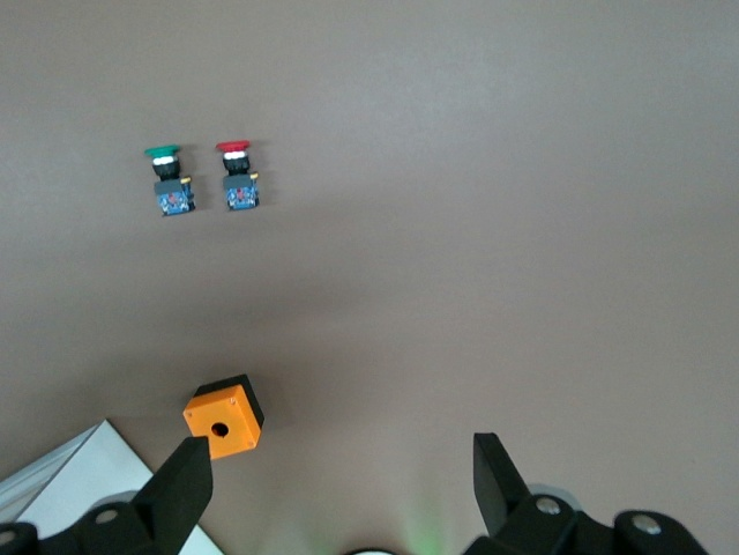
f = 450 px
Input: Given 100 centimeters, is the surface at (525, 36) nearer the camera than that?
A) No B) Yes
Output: B
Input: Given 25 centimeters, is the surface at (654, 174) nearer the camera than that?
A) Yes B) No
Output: B
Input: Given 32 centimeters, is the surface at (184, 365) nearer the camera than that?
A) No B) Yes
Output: A
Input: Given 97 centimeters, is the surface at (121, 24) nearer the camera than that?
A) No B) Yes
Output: B
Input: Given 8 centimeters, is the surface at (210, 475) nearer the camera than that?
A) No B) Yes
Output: A
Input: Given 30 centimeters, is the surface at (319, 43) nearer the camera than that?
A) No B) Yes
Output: A
